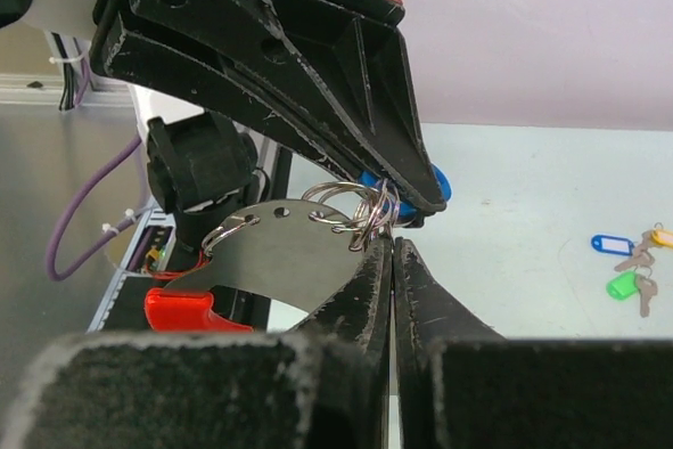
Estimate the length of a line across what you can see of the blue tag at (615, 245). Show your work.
Actual size ≈ 4.9 cm
Edge pixels: (591, 242), (634, 248)
Apparent size = sqrt((634 - 591)^2 + (248 - 242)^2) = 43 px
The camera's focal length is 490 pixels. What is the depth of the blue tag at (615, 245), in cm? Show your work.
Depth = focal length * actual size / apparent size = 490 * 4.9 / 43 = 55.8 cm
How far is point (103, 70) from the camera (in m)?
0.163
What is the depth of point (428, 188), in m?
0.183
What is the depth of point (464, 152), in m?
0.672
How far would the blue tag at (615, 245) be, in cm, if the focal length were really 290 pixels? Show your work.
Depth = focal length * actual size / apparent size = 290 * 4.9 / 43 = 33.0 cm
